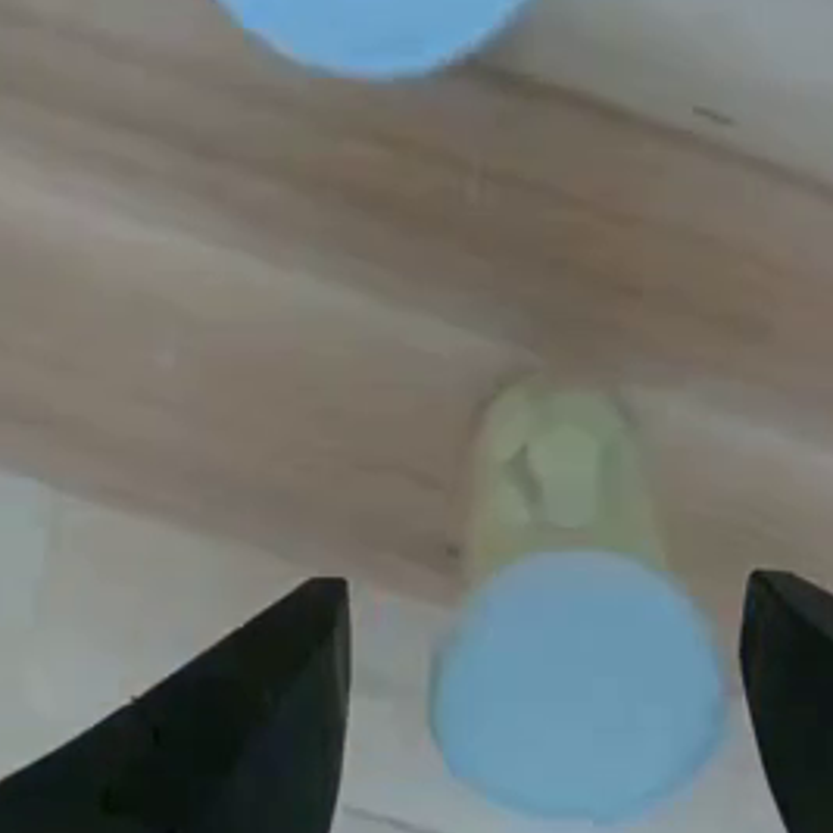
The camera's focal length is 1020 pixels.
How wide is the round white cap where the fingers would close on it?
24 mm

